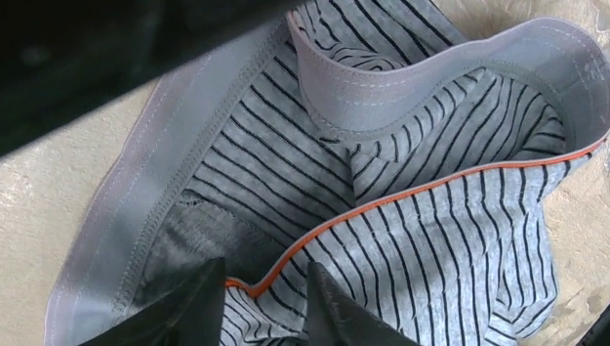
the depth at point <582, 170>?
18.6 cm.

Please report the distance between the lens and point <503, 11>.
15.1 cm.

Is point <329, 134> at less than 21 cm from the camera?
Yep.

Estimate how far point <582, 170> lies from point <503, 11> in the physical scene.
8.3 cm.

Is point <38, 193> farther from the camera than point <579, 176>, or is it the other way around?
Point <579, 176>.

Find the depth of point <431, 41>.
14.6 cm.

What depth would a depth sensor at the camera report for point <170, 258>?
15.8 cm.

